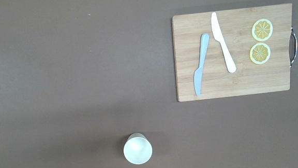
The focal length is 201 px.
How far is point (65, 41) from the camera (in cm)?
56.6
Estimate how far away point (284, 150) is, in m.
0.63
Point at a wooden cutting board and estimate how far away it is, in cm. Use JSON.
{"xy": [236, 75], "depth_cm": 57.9}
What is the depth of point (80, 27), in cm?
56.1
